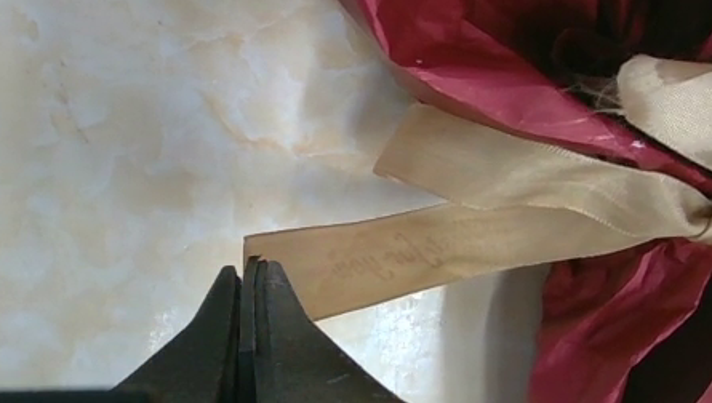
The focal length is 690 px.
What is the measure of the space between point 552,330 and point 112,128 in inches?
6.81

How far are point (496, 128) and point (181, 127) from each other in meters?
0.108

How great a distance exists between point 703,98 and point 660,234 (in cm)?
5.5

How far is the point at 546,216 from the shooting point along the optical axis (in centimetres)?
22.6

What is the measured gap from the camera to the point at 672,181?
0.662ft

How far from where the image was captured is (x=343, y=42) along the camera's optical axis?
0.249 metres

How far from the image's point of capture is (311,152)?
0.837ft

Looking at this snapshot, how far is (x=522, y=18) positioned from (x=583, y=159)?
4.2cm

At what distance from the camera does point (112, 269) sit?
244 millimetres

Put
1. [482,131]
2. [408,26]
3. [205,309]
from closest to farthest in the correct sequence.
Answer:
[205,309] → [408,26] → [482,131]

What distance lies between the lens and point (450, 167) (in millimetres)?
214

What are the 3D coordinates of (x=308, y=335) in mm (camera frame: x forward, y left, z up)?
(103, 7, -20)

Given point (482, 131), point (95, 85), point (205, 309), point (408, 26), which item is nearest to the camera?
point (205, 309)

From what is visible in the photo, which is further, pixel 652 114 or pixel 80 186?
pixel 80 186

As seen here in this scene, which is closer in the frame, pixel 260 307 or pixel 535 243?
pixel 260 307

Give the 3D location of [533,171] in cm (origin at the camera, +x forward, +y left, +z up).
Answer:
(20.5, -4.9, 0.9)

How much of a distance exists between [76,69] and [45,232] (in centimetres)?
5.9

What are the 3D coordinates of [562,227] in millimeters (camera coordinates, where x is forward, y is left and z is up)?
(226, -63, -8)

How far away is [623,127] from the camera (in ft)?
0.620

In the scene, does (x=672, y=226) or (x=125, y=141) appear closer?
(x=672, y=226)

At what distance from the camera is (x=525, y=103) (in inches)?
7.13

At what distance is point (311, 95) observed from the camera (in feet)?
0.821

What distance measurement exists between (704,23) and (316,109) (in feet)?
0.396
